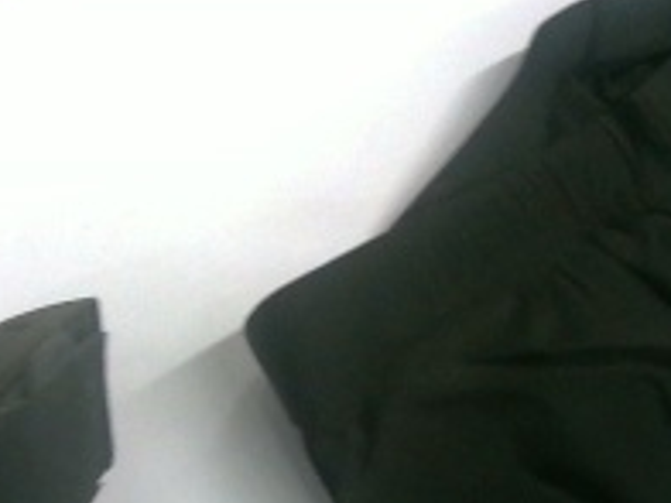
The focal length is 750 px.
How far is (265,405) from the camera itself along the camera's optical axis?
0.176 m

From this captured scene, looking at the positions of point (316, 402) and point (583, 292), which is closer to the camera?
point (316, 402)

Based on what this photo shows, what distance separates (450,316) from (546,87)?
96 mm

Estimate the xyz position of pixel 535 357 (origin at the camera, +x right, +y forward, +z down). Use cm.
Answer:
(5.2, 18.8, 2.7)

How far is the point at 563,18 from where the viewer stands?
0.258m

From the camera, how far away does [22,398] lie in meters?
0.072

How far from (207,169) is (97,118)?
3.7 cm

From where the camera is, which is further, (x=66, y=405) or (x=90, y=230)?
(x=90, y=230)

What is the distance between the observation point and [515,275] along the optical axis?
204 millimetres

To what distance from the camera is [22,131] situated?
0.218 m

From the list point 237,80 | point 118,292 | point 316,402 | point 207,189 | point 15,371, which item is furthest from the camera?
point 237,80

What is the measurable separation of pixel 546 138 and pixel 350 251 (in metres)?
0.083

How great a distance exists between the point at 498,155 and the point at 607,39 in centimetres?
7.7

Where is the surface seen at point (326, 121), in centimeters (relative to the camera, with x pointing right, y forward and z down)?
(-0.2, 24.0, -4.1)

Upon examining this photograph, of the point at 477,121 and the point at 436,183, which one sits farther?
the point at 477,121

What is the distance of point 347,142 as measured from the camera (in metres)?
0.236

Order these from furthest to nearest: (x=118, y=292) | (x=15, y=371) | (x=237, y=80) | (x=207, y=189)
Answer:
(x=237, y=80) > (x=207, y=189) > (x=118, y=292) > (x=15, y=371)

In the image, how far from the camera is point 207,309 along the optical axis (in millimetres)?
190

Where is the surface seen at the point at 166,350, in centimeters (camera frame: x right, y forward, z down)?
(-4.1, 18.1, 2.4)

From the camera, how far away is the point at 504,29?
11.34 inches

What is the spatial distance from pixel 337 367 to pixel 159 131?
0.318 feet

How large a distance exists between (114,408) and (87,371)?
0.090 metres

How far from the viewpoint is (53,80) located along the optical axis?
0.765ft
